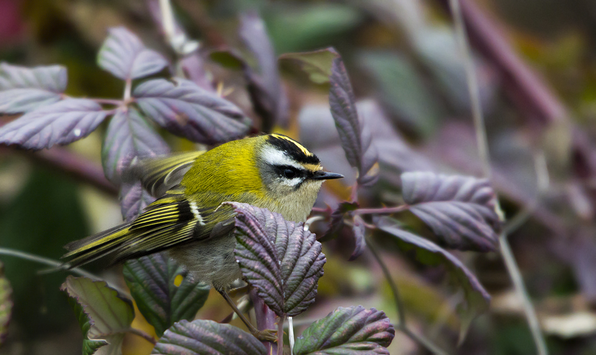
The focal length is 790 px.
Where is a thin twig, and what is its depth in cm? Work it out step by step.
Pixel: (390, 282)
Endpoints: (367, 236), (405, 325)
Size in pixels = √((405 - 367)² + (325 - 236)²) = 97 px
Physical size ≈ 3.0 cm
Depth = focal length × physical size / size in pixels = 790 × 3.0 / 97 = 24.4 cm
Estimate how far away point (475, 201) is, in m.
0.24
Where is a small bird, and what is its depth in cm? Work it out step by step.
Pixel: (203, 210)
Endpoints: (68, 265), (318, 160)
Size in pixels = √((318 - 68)² + (265 - 160)²) = 271 px
Physical size ≈ 8.7 cm
Depth = focal length × physical size / size in pixels = 790 × 8.7 / 271 = 25.4 cm
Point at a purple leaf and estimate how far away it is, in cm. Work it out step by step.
Pixel: (350, 124)
Endpoints: (334, 59), (368, 182)
Size in pixels = √((368 - 334)² + (182 - 59)²) = 128 px
Physical size ≈ 3.7 cm
Depth = focal length × physical size / size in pixels = 790 × 3.7 / 128 = 22.8 cm
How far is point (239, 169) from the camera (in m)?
0.26
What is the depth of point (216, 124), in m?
0.24
